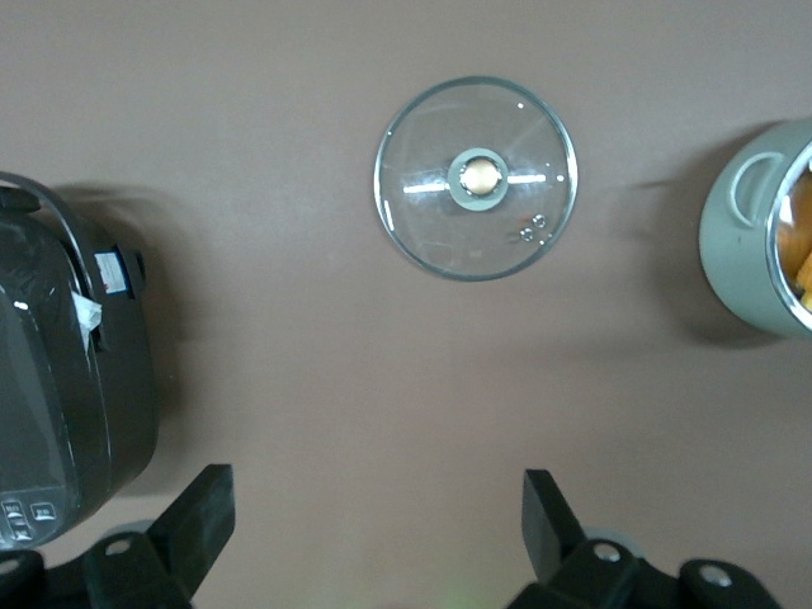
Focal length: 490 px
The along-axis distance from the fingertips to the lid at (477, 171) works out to 40cm.
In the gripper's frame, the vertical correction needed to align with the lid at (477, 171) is 18cm up.
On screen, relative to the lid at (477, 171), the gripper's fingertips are lower.
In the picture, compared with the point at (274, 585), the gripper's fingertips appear higher.
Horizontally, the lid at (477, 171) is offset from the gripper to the right.
